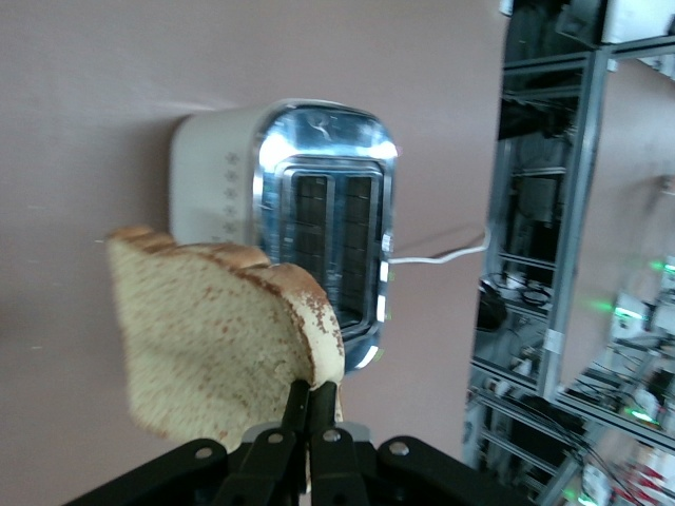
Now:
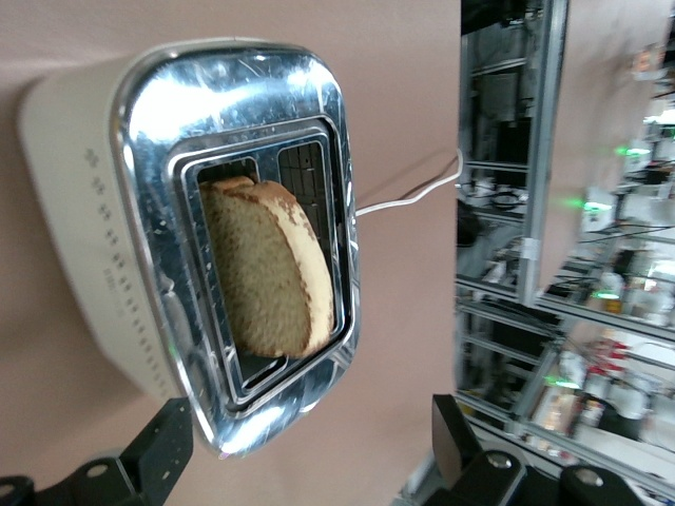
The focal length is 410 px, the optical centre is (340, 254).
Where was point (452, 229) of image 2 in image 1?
[474, 298]
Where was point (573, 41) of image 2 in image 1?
[604, 155]
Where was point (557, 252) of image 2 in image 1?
[583, 352]
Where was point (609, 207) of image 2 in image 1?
[640, 316]
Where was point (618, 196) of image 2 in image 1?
[650, 306]
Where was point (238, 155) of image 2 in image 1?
[320, 172]
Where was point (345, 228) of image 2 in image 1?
[381, 244]
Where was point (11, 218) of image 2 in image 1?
[145, 203]
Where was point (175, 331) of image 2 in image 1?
hidden
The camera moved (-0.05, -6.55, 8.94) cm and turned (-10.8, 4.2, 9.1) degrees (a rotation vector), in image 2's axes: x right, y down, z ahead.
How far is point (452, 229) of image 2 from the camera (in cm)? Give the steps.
Same point in image 1: (474, 298)
Lens distortion: small
Corrected for the turn = (474, 298) rotated by (10.8, -4.2, -9.1) degrees = (441, 202)
Parallax in y = 202 − 229 = -27 px
Pixels from centre = 202 − 254 = -52 px
Depth = (focal length × move down − pixels from centre × move ahead) ÷ parallax = (410 × (-6.55) − (-52) × 8.94) ÷ (-27) = (-2685.5 − (-464.88)) ÷ (-27) = -2220.62 ÷ (-27) = 82.2 cm
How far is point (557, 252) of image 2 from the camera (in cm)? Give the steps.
Same point in image 1: (583, 352)
Lens distortion: small
Corrected for the turn = (583, 352) rotated by (10.8, -4.2, -9.1) degrees = (546, 236)
Parallax in y = 236 − 252 = -16 px
Pixels from centre = 236 − 254 = -18 px
Depth = (focal length × move down − pixels from centre × move ahead) ÷ parallax = (410 × (-6.55) − (-18) × 8.94) ÷ (-16) = (-2685.5 − (-160.92)) ÷ (-16) = -2524.58 ÷ (-16) = 157.8 cm
